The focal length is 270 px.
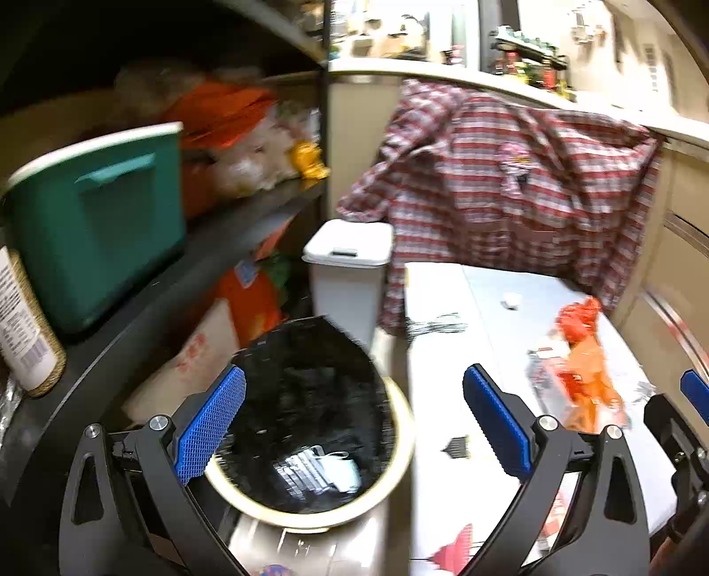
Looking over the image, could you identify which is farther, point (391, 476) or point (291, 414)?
point (291, 414)

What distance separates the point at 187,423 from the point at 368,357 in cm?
28.2

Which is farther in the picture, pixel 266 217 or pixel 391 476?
pixel 266 217

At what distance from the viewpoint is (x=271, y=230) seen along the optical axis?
46.1 centimetres

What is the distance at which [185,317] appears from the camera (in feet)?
1.188

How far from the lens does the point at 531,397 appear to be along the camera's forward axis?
0.309 metres

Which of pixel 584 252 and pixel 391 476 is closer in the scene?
pixel 391 476

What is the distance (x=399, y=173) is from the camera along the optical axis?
0.688 meters

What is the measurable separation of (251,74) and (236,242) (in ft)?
1.982

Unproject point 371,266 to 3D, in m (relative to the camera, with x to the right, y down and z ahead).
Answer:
(0.034, -0.050, 0.598)

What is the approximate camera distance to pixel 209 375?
37.8 centimetres

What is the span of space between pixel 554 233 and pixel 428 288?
1.278 ft

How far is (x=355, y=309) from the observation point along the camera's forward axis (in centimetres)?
69.6

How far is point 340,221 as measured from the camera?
2.513 ft

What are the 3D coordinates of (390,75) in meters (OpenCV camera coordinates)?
(0.095, -0.590, 0.579)

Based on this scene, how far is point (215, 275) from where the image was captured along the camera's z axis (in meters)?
0.313

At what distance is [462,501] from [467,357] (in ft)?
0.728

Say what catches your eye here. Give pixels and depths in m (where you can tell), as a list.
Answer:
- face mask (340,472)
- bin (309,516): 0.207 m
